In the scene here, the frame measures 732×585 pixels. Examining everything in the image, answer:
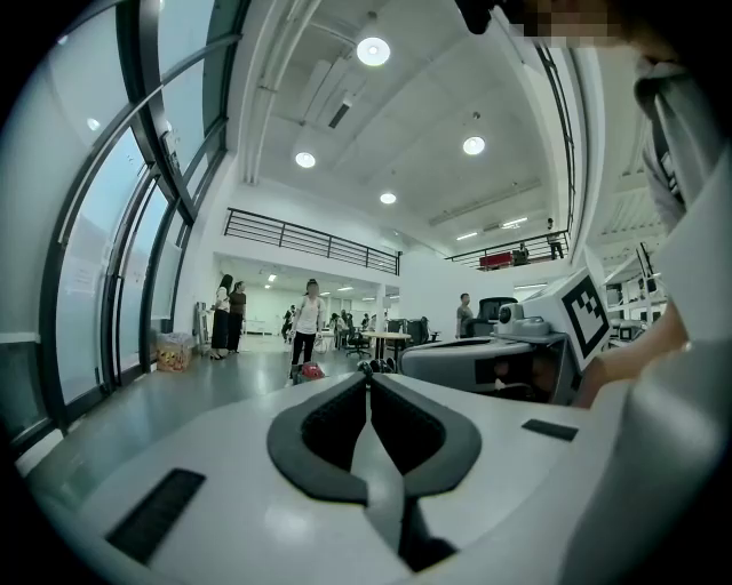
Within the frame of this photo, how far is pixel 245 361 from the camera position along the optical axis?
299.9 centimetres

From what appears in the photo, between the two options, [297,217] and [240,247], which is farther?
[297,217]

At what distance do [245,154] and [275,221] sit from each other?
2049 millimetres

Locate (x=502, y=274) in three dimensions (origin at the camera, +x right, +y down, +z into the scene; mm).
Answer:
(3746, -391, 4027)

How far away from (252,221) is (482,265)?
7.89 m

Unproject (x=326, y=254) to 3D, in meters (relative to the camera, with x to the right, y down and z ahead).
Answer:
(-1.297, -1.143, 5.523)

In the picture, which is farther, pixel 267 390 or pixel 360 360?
pixel 360 360

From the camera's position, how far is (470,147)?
10.066 ft

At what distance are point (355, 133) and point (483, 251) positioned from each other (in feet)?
20.28

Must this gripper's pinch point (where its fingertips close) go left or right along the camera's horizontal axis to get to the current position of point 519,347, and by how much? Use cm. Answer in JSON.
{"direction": "right", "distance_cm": 10.4}

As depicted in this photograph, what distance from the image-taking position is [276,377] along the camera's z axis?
248.3 cm

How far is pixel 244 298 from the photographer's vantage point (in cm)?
373.1

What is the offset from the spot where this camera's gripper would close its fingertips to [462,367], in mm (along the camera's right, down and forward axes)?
(63, 5, 2)

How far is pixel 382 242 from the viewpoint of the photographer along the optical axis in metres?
7.34

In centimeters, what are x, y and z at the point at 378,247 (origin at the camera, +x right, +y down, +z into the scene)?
(48.2, -170.6, 693.5)

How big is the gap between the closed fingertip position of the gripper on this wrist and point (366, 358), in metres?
4.59

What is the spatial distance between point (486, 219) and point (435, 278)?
16.856 ft

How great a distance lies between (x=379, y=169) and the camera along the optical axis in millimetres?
5455

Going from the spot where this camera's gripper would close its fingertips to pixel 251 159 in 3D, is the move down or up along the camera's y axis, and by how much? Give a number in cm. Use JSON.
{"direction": "up", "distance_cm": 353.3}

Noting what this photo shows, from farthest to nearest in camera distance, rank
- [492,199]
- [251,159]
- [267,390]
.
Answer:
[492,199] → [251,159] → [267,390]

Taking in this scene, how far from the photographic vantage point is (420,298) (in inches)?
233.42

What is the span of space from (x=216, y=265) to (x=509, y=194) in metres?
10.70

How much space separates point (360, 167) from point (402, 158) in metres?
1.46

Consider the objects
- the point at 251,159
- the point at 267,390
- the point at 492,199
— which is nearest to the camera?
the point at 267,390

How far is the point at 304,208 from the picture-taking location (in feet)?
17.30

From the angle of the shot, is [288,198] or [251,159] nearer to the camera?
[251,159]

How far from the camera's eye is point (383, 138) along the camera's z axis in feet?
13.90
